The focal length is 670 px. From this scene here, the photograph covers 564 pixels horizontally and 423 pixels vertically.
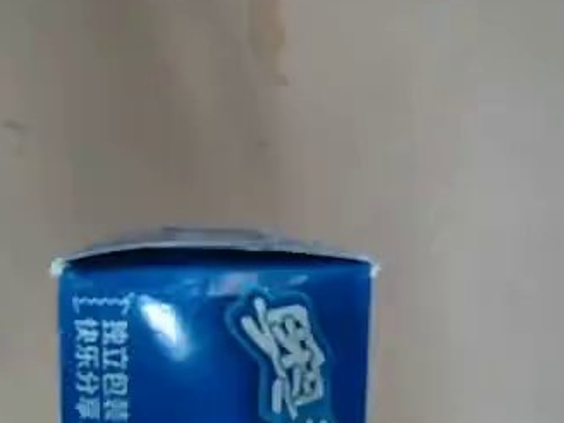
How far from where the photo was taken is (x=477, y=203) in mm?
495

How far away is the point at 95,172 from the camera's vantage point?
0.510 m

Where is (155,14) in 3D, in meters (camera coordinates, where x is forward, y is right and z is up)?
(0.447, -0.084, 0.129)

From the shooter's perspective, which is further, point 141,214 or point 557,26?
point 141,214

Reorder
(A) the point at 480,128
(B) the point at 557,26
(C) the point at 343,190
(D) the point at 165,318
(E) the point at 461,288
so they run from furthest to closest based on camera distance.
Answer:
(E) the point at 461,288
(C) the point at 343,190
(A) the point at 480,128
(B) the point at 557,26
(D) the point at 165,318

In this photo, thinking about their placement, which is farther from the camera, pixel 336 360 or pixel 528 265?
pixel 528 265

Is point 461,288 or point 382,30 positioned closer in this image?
point 382,30

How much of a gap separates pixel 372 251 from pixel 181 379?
0.438 meters

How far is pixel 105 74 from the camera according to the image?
18.51 inches

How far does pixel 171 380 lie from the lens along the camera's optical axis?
9.3cm

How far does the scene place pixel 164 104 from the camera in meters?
0.477

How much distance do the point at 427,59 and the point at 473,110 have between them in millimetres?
49

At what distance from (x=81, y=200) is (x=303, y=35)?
0.707 ft

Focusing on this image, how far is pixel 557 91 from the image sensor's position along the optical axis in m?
0.449

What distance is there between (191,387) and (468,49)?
39.4 centimetres

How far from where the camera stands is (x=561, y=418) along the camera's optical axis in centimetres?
59.2

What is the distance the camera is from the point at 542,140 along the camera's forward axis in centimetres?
46.7

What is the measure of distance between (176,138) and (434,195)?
193mm

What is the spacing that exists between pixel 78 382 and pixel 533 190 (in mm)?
445

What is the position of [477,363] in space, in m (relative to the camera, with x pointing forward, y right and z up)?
(0.569, 0.167, -0.131)

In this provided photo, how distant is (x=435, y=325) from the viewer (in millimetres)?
553

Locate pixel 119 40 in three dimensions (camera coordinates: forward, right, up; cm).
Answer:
(45.8, -11.0, 11.5)

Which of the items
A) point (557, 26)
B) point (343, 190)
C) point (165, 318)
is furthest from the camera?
point (343, 190)
